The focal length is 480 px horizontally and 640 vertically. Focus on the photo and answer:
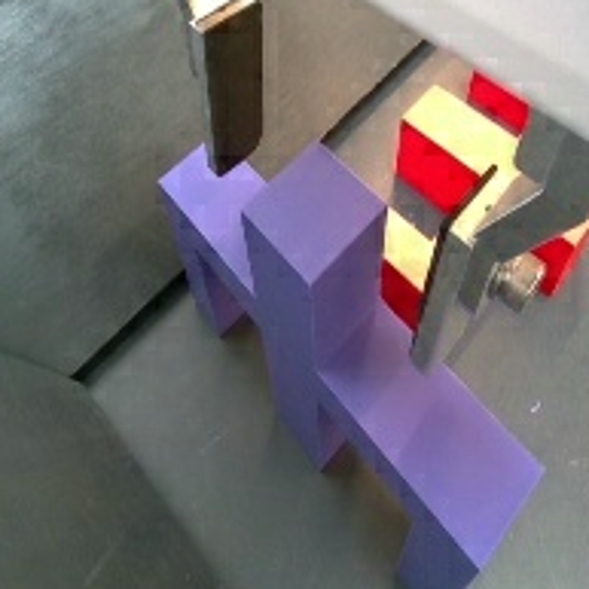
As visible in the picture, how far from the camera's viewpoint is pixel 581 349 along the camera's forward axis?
22.6 centimetres

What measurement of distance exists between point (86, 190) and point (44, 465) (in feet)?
0.334

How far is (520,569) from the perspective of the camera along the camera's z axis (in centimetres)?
18.2

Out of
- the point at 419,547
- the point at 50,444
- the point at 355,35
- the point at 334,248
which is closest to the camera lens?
the point at 334,248

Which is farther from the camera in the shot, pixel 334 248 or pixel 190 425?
pixel 190 425

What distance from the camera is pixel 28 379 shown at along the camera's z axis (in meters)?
0.202

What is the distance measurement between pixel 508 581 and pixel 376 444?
3.46 inches

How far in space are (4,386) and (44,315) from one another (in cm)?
3.6

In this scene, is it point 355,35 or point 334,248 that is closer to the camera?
point 334,248

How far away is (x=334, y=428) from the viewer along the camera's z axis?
19.1 cm

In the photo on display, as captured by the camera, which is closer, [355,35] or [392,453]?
[392,453]

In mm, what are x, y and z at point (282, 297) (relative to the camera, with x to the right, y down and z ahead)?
(-4, 1, 145)

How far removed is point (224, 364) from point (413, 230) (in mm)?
102

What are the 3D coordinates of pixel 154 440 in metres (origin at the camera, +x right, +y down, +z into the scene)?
(-0.064, 0.050, 0.216)

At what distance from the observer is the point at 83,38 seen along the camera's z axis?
230 millimetres

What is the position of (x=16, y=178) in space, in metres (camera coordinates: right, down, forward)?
(-0.125, -0.039, 0.216)

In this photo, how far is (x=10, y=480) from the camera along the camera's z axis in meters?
0.160

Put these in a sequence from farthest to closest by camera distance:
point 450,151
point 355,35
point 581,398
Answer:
point 355,35 > point 450,151 > point 581,398

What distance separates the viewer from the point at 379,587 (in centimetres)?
18.2

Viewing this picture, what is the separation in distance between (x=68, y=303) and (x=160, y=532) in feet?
0.316

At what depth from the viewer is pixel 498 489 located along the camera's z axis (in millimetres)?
130

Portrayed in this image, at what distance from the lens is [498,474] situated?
13.2cm

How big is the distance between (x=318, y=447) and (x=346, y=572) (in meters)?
0.039
